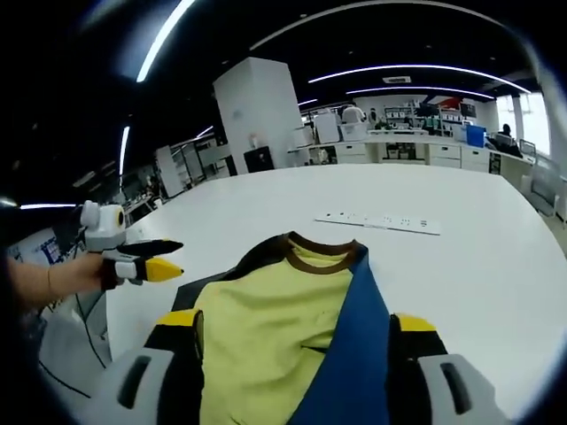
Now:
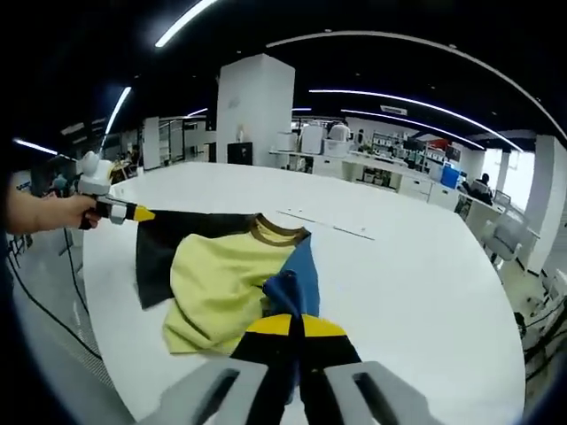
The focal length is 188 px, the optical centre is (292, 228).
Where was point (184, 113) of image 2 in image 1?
[193, 136]
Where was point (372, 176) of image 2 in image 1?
[396, 151]
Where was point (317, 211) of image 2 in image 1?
[362, 209]
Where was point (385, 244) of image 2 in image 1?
[452, 238]
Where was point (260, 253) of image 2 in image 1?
[306, 292]
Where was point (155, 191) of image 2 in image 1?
[175, 223]
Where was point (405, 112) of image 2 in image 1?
[409, 79]
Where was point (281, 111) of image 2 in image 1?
[288, 108]
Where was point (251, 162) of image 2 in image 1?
[272, 166]
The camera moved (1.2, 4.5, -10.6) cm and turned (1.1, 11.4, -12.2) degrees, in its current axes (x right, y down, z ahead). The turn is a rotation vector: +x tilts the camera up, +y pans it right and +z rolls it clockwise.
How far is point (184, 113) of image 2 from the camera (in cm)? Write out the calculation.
Match in image 1: (193, 136)
Lens distortion: too large to triangulate
Estimated depth ≈ 461.0 cm
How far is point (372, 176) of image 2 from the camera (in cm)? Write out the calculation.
Match in image 1: (396, 151)
Lens distortion: too large to triangulate
Estimated depth ≈ 438.8 cm
